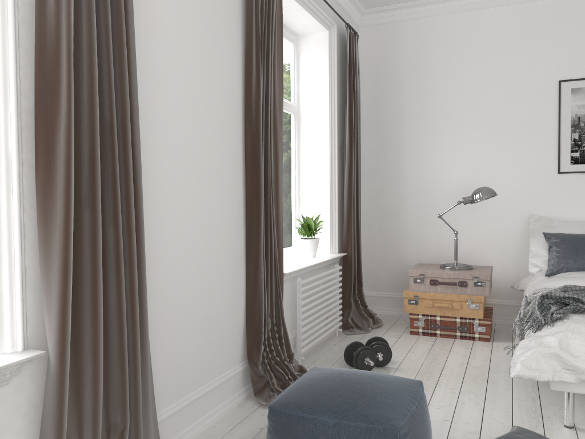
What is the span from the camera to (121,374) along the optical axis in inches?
69.7

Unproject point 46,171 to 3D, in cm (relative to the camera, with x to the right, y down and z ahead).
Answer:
(-77, -15, 158)

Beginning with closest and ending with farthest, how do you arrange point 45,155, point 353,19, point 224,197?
point 45,155
point 224,197
point 353,19

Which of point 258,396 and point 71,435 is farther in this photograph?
point 258,396

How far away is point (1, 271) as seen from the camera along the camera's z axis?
5.16 ft

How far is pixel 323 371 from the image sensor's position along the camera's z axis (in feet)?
7.22

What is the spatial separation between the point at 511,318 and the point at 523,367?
2.43m

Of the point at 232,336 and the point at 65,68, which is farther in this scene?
the point at 232,336

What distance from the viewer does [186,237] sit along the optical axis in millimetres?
2425

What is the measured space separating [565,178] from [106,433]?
4184 millimetres

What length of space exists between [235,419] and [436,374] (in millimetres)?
1410

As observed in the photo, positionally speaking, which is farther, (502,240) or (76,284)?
(502,240)

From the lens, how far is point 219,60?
2.68m

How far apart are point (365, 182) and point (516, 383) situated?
8.30ft

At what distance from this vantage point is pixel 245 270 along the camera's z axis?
2969mm

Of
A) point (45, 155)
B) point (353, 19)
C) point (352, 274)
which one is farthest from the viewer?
point (353, 19)

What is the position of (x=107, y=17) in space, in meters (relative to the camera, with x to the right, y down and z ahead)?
(-0.64, -0.70, 1.74)

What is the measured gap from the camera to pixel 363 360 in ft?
10.9

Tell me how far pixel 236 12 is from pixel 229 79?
41 cm

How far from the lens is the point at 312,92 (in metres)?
4.46

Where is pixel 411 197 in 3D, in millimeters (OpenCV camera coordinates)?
(1168, -216, 4969)

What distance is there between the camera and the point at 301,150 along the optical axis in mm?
4516

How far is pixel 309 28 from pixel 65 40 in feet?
9.94
